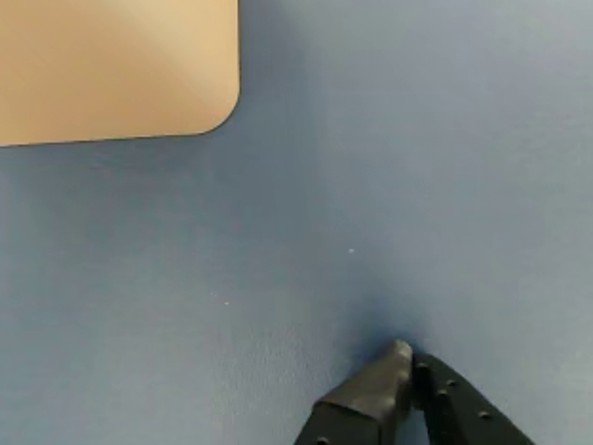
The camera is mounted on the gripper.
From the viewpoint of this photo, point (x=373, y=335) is 0.151 m away.
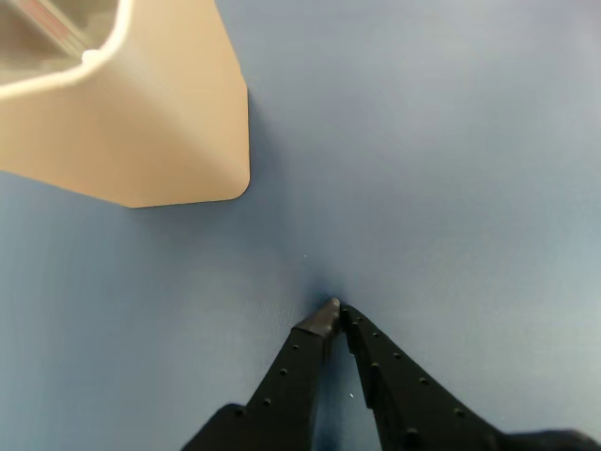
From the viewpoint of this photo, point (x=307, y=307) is 0.146 m away.
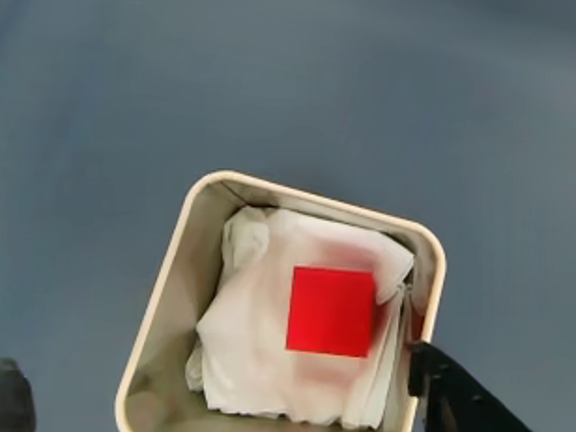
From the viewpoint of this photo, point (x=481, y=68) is 0.247 m away.
